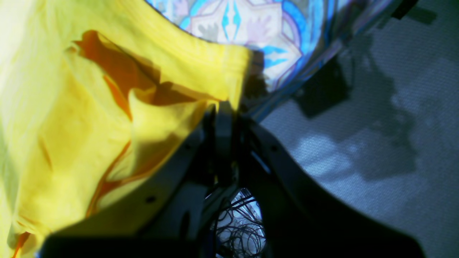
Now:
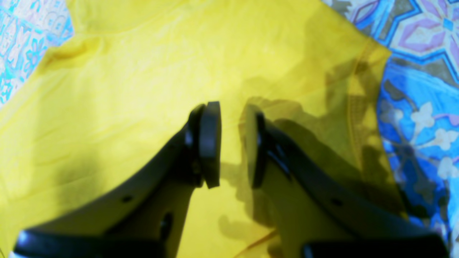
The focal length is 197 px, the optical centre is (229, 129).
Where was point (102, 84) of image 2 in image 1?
out of view
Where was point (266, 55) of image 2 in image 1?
out of view
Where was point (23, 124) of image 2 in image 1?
out of view
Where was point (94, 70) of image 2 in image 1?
out of view
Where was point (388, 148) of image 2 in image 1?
out of view
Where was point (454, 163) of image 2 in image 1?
out of view
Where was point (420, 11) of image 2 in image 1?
out of view
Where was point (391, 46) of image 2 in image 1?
out of view
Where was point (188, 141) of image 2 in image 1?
on the gripper
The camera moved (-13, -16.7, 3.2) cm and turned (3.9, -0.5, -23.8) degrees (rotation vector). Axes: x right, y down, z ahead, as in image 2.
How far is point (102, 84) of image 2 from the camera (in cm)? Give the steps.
Same point in image 1: out of view, so can't triangulate
Estimated depth ≈ 22.4 cm
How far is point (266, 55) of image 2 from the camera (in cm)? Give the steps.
Same point in image 1: out of view, so can't triangulate
Estimated depth ≈ 16.3 cm
